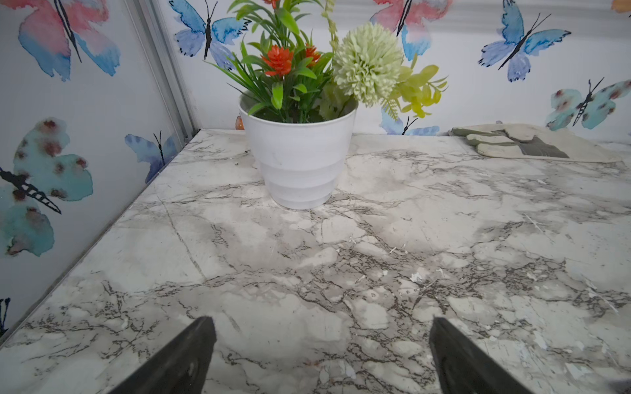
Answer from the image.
The flower pot at (299, 152) lies to the gripper's left.
Moving straight along its axis, the tool tip reaches the level of the flower pot at (299, 152) after 0.147 m.
